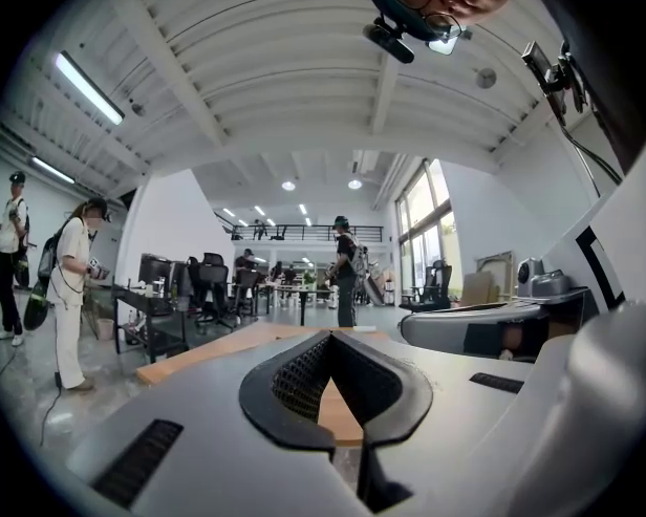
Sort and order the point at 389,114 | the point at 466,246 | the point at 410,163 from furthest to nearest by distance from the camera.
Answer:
1. the point at 410,163
2. the point at 466,246
3. the point at 389,114

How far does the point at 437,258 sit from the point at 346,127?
3.651 m

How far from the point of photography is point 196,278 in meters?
1.941

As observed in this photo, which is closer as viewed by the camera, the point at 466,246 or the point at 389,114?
the point at 389,114

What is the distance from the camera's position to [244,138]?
150.3cm

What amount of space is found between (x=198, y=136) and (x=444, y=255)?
5.062 m

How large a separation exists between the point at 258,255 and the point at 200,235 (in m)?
3.227

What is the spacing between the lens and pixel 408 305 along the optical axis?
241.8 centimetres

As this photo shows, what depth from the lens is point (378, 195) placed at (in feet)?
19.222

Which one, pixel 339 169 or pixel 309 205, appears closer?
pixel 339 169

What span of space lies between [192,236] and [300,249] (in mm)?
3885

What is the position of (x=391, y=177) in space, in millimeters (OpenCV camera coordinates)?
(2382, -2805, 4863)

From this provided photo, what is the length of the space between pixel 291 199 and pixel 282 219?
1.222 m

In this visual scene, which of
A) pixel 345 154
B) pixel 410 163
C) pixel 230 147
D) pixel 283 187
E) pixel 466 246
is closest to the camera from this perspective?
pixel 230 147

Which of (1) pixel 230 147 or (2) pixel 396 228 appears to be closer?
(1) pixel 230 147

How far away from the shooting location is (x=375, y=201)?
240.49 inches

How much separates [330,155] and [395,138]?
4288 millimetres

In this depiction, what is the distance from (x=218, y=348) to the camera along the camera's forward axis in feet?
2.090

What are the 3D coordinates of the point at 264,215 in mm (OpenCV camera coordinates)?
(-2917, -2144, 7512)

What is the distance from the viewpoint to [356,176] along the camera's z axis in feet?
19.448

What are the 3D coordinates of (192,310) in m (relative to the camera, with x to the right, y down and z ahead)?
(-2.455, 1.002, 2.434)

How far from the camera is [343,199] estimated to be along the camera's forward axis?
6.609 metres

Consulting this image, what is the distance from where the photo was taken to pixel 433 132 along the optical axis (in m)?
1.337
